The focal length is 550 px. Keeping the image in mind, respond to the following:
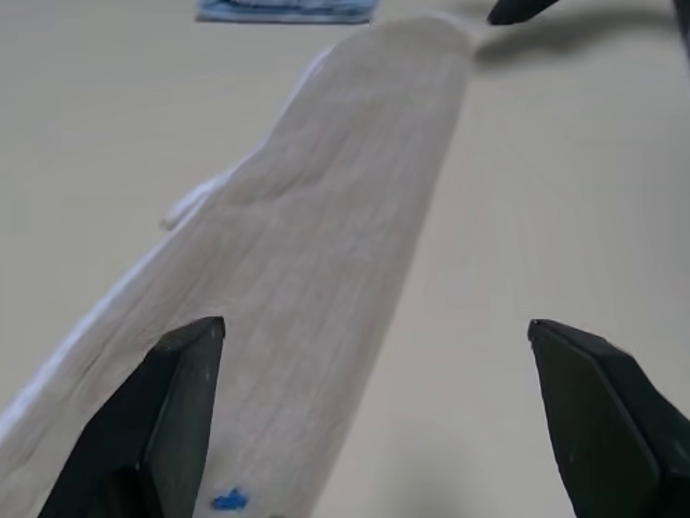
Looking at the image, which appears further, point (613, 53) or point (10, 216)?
point (613, 53)

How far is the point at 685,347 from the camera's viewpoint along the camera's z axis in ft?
0.832

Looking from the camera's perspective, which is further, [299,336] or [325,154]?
[325,154]

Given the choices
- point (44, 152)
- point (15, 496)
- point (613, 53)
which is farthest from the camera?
point (613, 53)

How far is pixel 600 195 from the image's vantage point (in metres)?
0.340

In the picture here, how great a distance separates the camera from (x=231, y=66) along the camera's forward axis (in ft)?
1.493

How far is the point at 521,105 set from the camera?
0.420 meters

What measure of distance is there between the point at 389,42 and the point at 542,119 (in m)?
0.166

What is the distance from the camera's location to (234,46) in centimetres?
48.7

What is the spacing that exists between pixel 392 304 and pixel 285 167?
0.423ft

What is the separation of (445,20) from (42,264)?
0.441m

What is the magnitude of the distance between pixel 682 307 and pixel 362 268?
0.158 meters

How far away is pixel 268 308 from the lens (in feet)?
0.834

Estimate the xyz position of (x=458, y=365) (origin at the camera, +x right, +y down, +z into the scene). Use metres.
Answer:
(0.049, 0.047, 0.239)

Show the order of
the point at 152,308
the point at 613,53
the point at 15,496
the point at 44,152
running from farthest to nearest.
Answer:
the point at 613,53, the point at 44,152, the point at 152,308, the point at 15,496

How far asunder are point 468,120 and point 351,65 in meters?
0.118

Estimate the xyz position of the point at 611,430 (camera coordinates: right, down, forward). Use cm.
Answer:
(4.3, 2.8, 8.8)

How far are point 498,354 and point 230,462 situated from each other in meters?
0.125

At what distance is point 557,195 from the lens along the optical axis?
1.108 ft

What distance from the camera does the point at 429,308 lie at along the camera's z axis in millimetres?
261

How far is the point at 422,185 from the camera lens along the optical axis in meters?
0.334

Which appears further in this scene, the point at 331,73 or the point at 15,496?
the point at 331,73

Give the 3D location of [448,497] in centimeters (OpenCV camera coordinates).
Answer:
(3.7, 8.7, 19.6)
